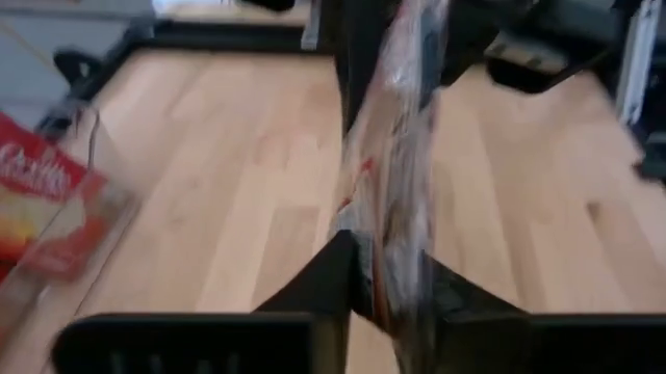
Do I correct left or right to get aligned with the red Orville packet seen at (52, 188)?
It's left for the red Orville packet seen at (52, 188).
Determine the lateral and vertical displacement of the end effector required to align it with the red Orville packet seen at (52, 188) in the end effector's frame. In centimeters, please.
The alignment correction needed for the red Orville packet seen at (52, 188) in gripper coordinates is 27 centimeters left and 5 centimeters down.
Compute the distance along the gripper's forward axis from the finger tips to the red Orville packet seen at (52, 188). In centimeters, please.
Approx. 19 centimeters.
